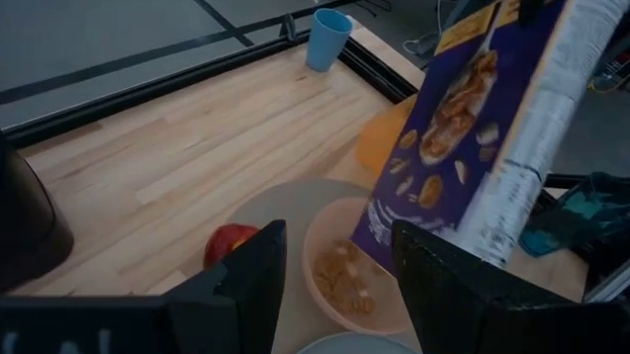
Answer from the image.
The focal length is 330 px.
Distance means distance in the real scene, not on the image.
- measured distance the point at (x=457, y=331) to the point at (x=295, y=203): 431 millimeters.
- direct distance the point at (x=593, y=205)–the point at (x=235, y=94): 613 millimeters.
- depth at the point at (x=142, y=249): 388 millimeters.
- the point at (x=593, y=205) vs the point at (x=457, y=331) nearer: The point at (x=457, y=331).
